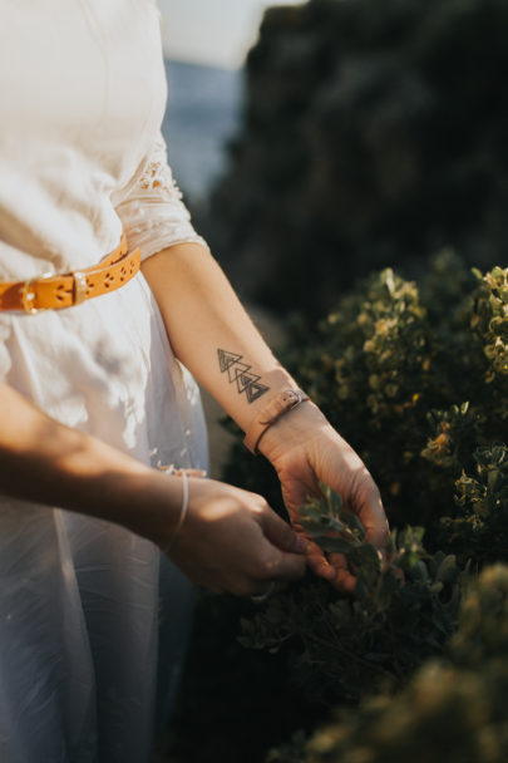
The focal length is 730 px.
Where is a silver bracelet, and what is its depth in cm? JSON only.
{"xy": [183, 497], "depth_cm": 57.9}
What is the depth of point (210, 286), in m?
0.748
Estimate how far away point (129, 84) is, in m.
0.616
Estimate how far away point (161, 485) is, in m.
0.573
